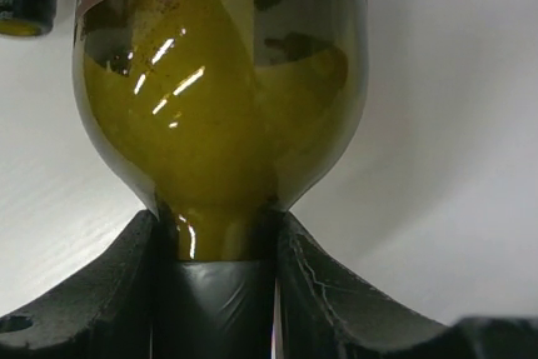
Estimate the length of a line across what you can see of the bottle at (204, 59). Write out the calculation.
True span ≈ 6.6 cm
Edges: (74, 59), (363, 59)
Span in pixels = 363 − 74 = 289 px
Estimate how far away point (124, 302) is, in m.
0.086
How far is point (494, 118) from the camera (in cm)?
18.4
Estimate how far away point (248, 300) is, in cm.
11.3
